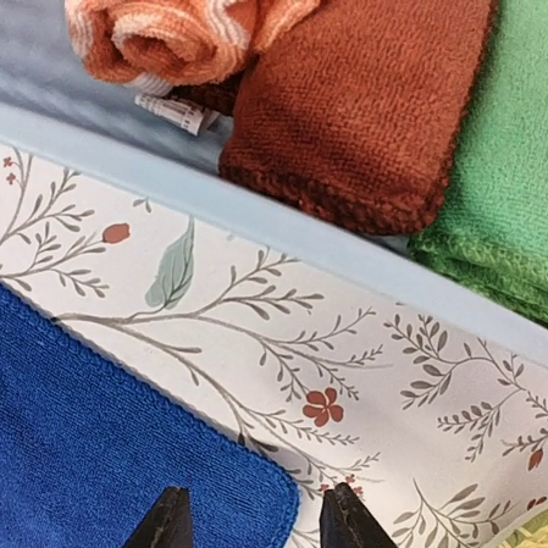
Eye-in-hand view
Which side should I shove the blue towel seen at 17,454 from, left or right, so it slides out of the frame across the closer side edge? Answer: right
Gust hitting the blue towel seen at 17,454 on its centre-facing side: would it move right or left in the photo? Answer: left
